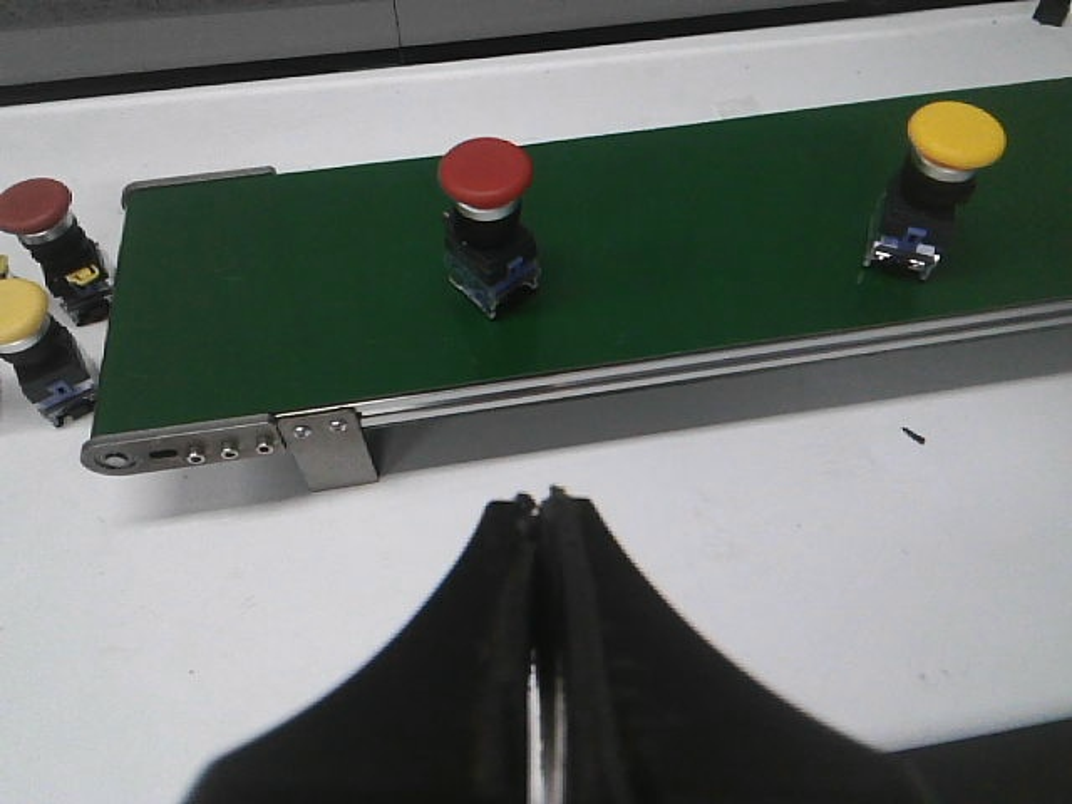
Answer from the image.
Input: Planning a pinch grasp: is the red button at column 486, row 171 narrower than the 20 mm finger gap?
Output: No.
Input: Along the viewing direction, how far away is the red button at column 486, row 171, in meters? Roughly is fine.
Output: 0.34 m.
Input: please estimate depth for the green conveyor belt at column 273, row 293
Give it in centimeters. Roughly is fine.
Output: 39 cm.
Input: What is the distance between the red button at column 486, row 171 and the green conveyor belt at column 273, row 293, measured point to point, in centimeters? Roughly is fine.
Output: 13 cm.
